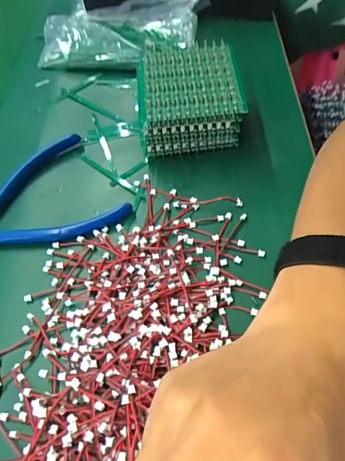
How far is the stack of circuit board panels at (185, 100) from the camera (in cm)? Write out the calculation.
Endpoints: (195, 43), (195, 152)
Actual size ≈ 9.7 cm
Size in the image = 152 - 43 = 109 px
Focal length ≈ 400 px
Depth = focal length × actual size / size in the image = 400 × 9.7 / 109 = 35.6 cm
